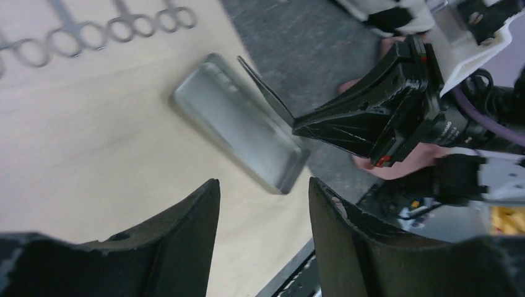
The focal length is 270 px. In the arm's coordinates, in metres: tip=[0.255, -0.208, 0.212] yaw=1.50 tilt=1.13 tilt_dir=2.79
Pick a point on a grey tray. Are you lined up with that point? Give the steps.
Grey tray: pixel (213, 97)
Going straight down, the gripper lands at: (181, 190)
Offset right in the picture ≈ 0.036 m
Offset up in the picture ≈ 0.122 m
Picture right, in the arm's axes = (cos(yaw), sin(yaw)) = (cos(1.50), sin(1.50)) = (0.071, 0.997)
Picture up, in the arm's axes = (-sin(yaw), cos(yaw)) = (-0.997, 0.071)
Move = offset right * picture right + offset up * picture up = 0.036 * (0.071, 0.997) + 0.122 * (-0.997, 0.071) = (-0.119, 0.045) m
Target = tip + move = (0.255, -0.208) + (-0.119, 0.045) = (0.136, -0.163) m
Length of the move = sqrt((-0.119)^2 + 0.045^2) = 0.127 m
Lined up (within 0.02 m)? 0.127 >= 0.02, so no
